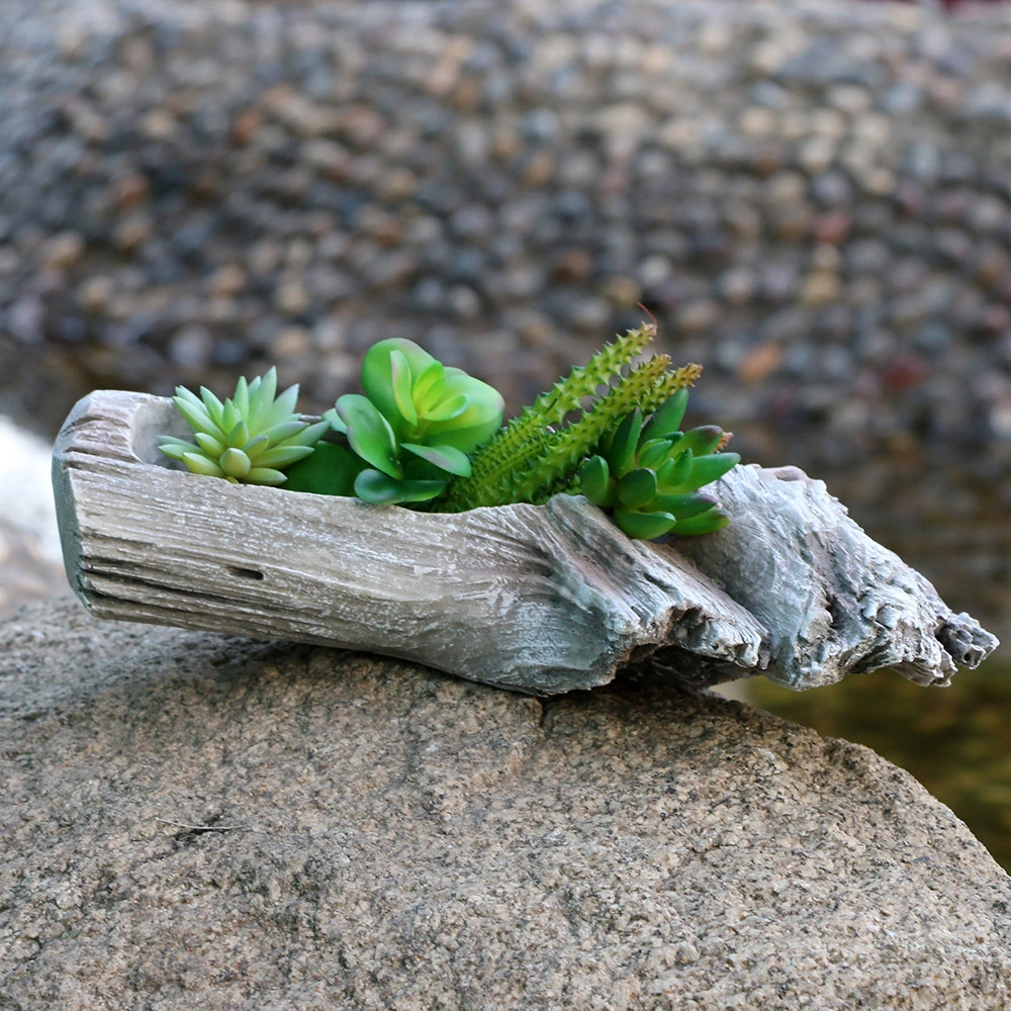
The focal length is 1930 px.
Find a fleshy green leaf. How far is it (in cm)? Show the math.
Location: (393, 489)
Edges: (355, 486), (440, 491)
Size in the image = √((440 − 355)² + (491 − 486)²) = 85 px
Physical size ≈ 3.1 cm
Depth = focal length × physical size / size in the image = 1930 × 3.1 / 85 = 70.4 cm
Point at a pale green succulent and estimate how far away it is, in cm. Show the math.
Location: (243, 433)
Edges: (160, 437), (328, 427)
Size in the image = √((328 − 160)² + (437 − 427)²) = 168 px
Physical size ≈ 6.4 cm
Depth = focal length × physical size / size in the image = 1930 × 6.4 / 168 = 73.5 cm
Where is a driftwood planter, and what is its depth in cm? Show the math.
Location: (491, 575)
Edges: (60, 526), (994, 639)
Size in the image = √((994 − 60)² + (639 − 526)²) = 941 px
Physical size ≈ 34.4 cm
Depth = focal length × physical size / size in the image = 1930 × 34.4 / 941 = 70.6 cm
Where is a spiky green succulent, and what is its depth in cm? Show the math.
Location: (560, 443)
Edges: (449, 512), (665, 356)
Size in the image = √((665 − 449)² + (512 − 356)²) = 266 px
Physical size ≈ 10.0 cm
Depth = focal length × physical size / size in the image = 1930 × 10.0 / 266 = 72.6 cm
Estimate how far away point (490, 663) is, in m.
0.719
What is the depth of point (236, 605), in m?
0.708
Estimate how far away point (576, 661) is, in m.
0.700
